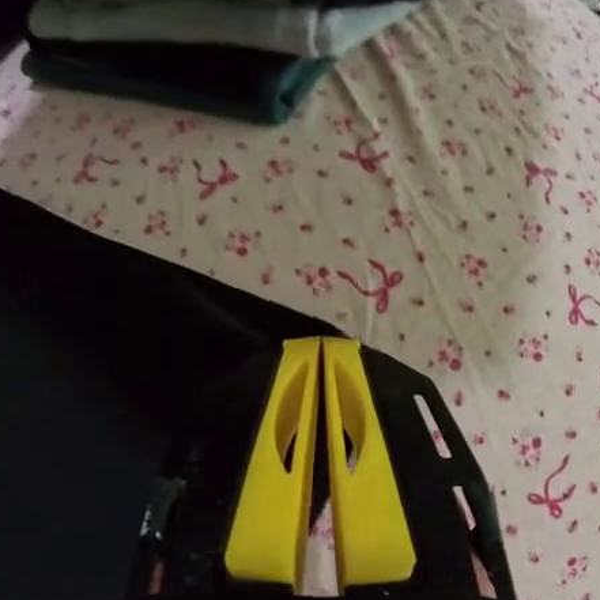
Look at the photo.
**please estimate depth for point <85, 257>**
It's 18.7 cm away.

**Which is further into the scene, point <365, 65> or point <116, 328>?**
Point <365, 65> is the farther one.

**Tell me which of point <558, 116> and point <410, 551> is more distant from the lens.**
Point <558, 116> lies farther out.

**If I drew a straight line from point <410, 551> to point <365, 65>, how long would it be?**
That's roughly 26.7 cm.

**How far is point <548, 178> from me, looking through this camera?**
Somewhere near 19.7 cm.

**Quick one: depth of point <301, 151>?**
Roughly 20.7 cm.

